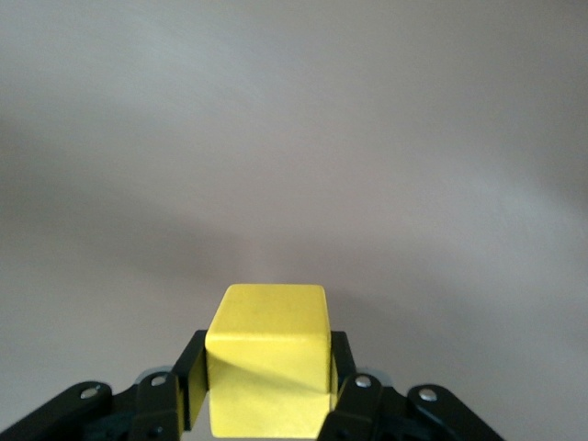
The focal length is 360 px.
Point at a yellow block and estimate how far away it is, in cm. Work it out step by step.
Location: (268, 337)
Edges: (207, 361), (330, 361)
Size in the image = 330 - 207 = 123 px
Actual size ≈ 4.7 cm
Depth = focal length * actual size / size in the image = 360 * 4.7 / 123 = 13.8 cm
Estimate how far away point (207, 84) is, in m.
0.268
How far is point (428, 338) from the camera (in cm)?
29.4
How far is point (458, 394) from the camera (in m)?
0.302
